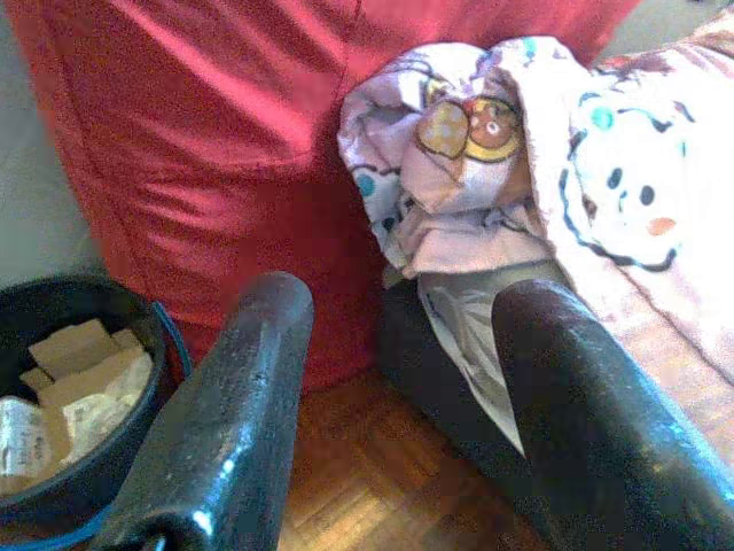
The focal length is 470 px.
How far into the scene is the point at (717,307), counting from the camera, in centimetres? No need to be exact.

40 centimetres

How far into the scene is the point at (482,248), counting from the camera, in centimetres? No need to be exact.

49 centimetres

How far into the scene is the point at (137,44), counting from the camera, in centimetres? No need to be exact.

37 centimetres

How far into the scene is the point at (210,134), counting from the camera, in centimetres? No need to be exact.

46 centimetres

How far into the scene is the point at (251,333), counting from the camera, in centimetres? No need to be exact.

7 centimetres

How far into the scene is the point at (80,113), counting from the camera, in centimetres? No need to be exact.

41 centimetres

